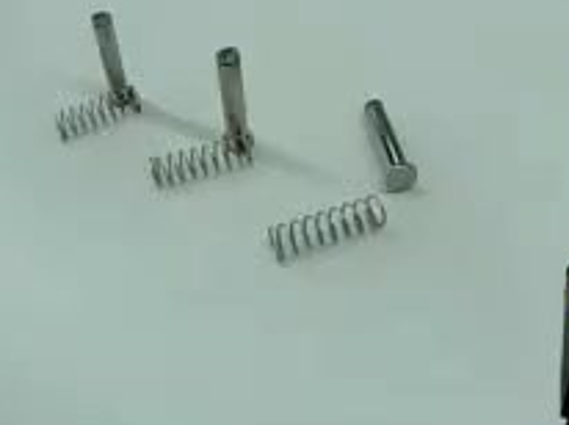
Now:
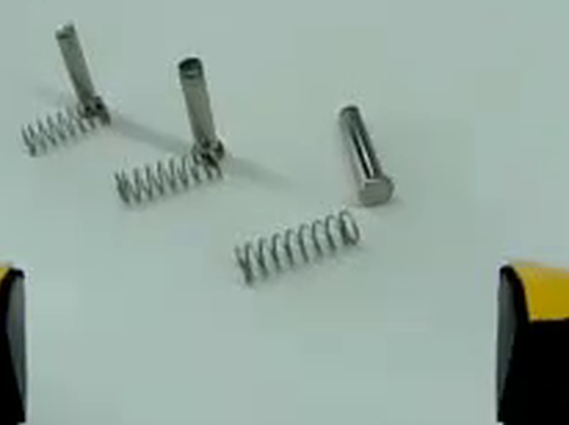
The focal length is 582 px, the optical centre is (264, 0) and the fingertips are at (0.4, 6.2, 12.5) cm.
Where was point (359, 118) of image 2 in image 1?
[383, 112]
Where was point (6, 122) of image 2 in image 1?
[34, 110]
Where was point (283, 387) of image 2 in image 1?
[316, 364]
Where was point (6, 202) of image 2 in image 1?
[34, 187]
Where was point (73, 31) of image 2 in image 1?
[108, 18]
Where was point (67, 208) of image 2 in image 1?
[100, 190]
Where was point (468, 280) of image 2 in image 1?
[500, 271]
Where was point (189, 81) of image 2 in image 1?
[226, 69]
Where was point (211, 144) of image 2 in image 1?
[243, 132]
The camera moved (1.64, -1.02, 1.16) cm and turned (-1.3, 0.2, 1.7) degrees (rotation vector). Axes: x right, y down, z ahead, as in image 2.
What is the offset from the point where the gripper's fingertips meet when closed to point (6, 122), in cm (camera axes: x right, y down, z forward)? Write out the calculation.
Match in image 1: (34, 110)
Lens distortion: too large to triangulate
Estimated depth ≈ 32.4 cm
Right of the camera ≈ -15.7 cm
Down from the camera ≈ 7.4 cm
Offset = (right, down, depth) − fingertips = (-15.7, 7.4, 32.4) − (0.4, 6.2, 12.5) = (-16.1, 1.2, 19.9) cm
Would the fingertips close on that exact spot? no
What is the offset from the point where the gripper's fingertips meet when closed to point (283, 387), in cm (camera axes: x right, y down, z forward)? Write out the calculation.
Match in image 1: (316, 364)
Lens distortion: too large to triangulate
Estimated depth ≈ 18.1 cm
Right of the camera ≈ 0.7 cm
Down from the camera ≈ 14.3 cm
Offset = (right, down, depth) − fingertips = (0.7, 14.3, 18.1) − (0.4, 6.2, 12.5) = (0.3, 8.1, 5.6) cm
Would the fingertips close on that exact spot? no
